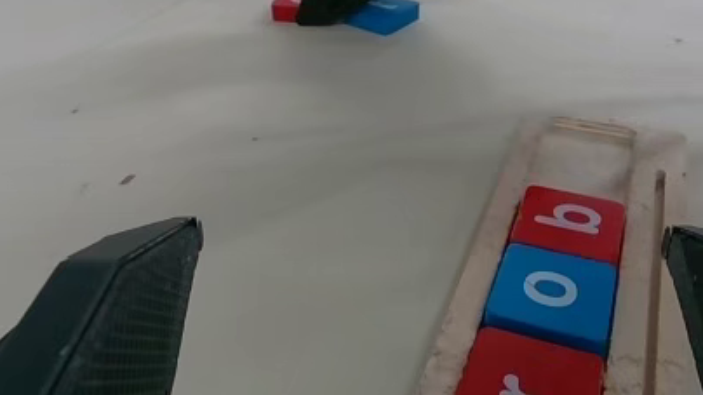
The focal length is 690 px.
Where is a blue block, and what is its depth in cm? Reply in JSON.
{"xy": [554, 296], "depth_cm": 17.7}
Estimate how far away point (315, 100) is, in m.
0.292
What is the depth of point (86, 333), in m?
0.065
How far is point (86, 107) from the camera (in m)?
0.290
